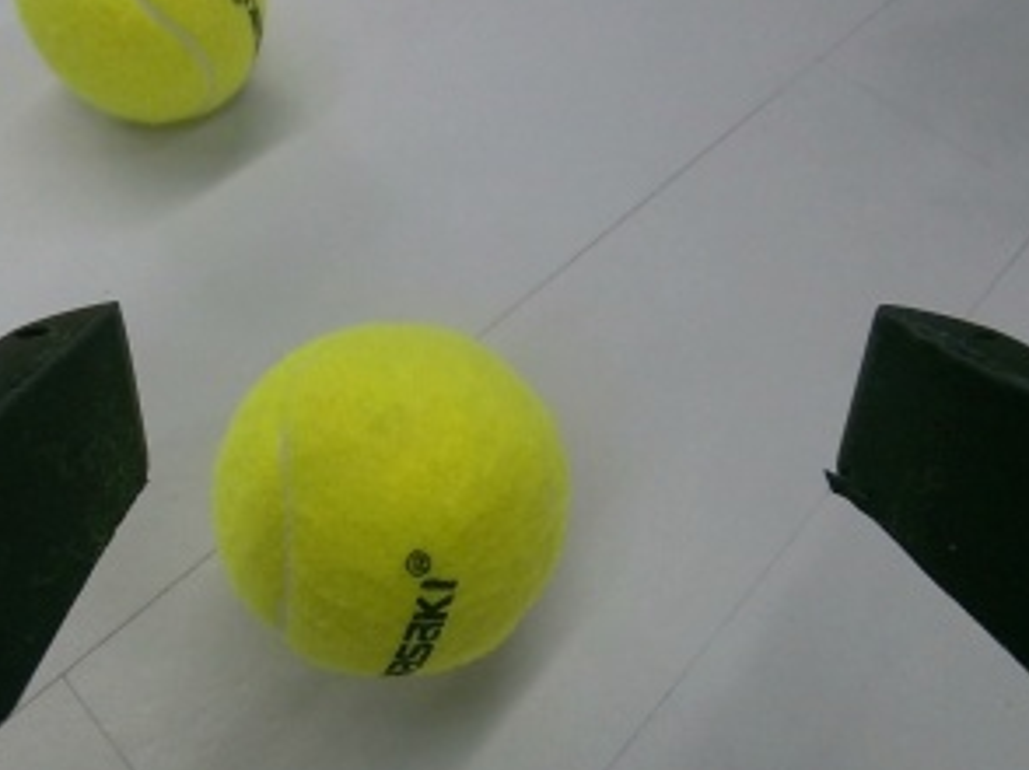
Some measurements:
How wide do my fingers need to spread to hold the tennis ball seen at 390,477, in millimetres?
60 mm, roughly.
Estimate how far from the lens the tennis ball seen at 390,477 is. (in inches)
It's 4.5 in away.
